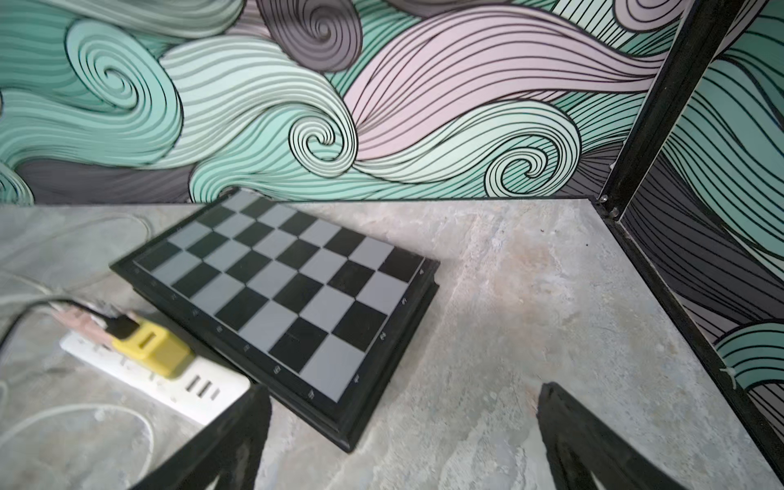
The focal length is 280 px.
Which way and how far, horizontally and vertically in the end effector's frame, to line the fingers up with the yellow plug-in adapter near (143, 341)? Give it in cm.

21.4 cm left; 8.2 cm down

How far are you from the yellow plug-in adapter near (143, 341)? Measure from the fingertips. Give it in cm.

25.2 cm

